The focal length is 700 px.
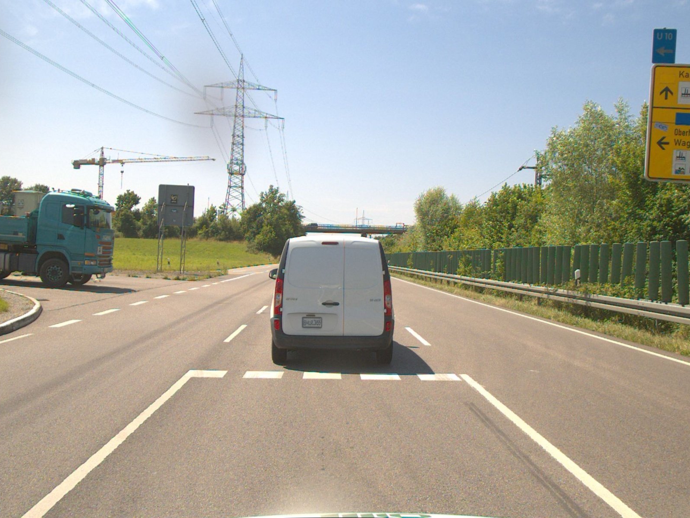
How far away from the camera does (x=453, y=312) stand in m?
19.8

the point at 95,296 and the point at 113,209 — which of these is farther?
the point at 113,209

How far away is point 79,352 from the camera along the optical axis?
35.0 feet

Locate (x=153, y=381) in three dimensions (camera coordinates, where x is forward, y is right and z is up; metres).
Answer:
(8.26, -2.28, -1.39)

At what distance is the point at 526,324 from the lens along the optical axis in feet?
53.7

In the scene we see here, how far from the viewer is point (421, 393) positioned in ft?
25.9

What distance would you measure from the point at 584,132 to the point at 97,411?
2247cm

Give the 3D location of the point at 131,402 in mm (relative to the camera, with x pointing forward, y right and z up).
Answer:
(7115, -2186, -1396)

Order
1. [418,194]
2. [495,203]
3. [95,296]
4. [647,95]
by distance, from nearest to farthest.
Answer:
1. [647,95]
2. [95,296]
3. [495,203]
4. [418,194]

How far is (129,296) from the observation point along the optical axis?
23.9 metres

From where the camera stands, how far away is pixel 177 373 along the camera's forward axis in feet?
29.8

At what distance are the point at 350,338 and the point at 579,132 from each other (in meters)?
19.3

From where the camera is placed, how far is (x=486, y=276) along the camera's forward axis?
29612mm

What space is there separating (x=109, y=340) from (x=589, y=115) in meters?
19.3

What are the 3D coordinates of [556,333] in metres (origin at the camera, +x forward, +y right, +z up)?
(14.53, 4.40, -1.48)

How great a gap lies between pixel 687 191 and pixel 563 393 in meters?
13.1

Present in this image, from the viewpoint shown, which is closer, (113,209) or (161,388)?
(161,388)

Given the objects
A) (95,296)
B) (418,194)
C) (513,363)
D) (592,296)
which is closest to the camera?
(513,363)

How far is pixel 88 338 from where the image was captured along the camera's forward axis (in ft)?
40.7

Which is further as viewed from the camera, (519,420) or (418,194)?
(418,194)

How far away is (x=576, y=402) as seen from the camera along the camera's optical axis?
7528 mm

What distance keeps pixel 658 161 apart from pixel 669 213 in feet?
15.9

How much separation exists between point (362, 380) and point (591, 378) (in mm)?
3030
